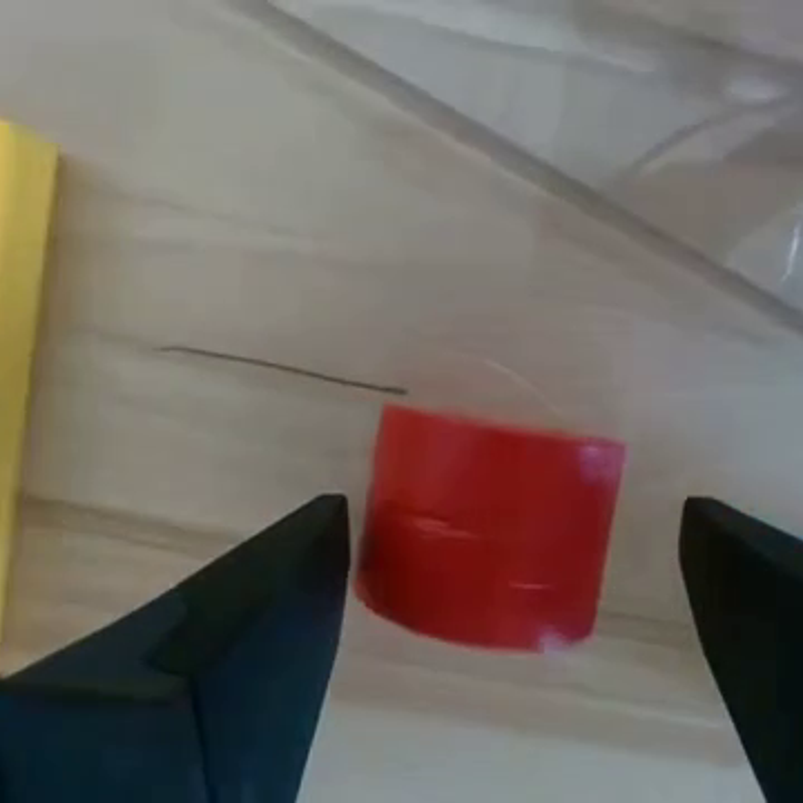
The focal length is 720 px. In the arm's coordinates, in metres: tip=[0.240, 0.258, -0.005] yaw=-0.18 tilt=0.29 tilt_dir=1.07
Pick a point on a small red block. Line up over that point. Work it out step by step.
Small red block: pixel (489, 520)
Where the gripper would land: (521, 516)
Error right in the image ≈ -0.007 m
Error up in the image ≈ 0.003 m
Image right, in the arm's axes = (cos(yaw), sin(yaw)) = (cos(-0.18), sin(-0.18)) = (0.984, -0.179)
Image up, in the arm's axes = (-sin(yaw), cos(yaw)) = (0.179, 0.984)
Move = error right · image right + error up · image up = -0.007 · (0.984, -0.179) + 0.003 · (0.179, 0.984) = (-0.006, 0.004) m
Goal = tip + move = (0.240, 0.258) + (-0.006, 0.004) = (0.234, 0.262) m
Length of the move = √((-0.006)² + 0.004²) = 0.007 m
Lined up before moving (within 0.02 m)? 0.007 < 0.02, so yes
